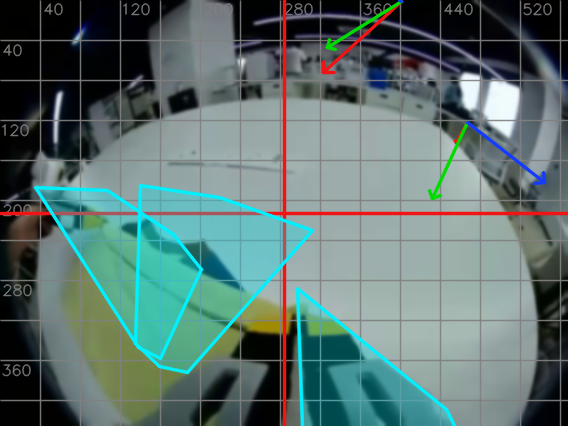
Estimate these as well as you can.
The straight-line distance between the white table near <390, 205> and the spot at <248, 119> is 47.4 cm.
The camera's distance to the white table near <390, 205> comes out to 21.0 cm.
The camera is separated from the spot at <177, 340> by 11.0 cm.
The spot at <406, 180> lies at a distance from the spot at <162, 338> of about 35.9 cm.
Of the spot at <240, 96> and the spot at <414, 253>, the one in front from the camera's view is the spot at <414, 253>.
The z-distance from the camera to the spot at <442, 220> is 19.0 cm.
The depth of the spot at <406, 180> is 24.8 cm.
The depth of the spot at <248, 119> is 48.0 cm.
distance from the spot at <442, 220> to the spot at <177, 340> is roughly 31.8 cm
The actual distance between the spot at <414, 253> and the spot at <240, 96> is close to 319.4 cm.
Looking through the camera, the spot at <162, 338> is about 10.8 cm away.
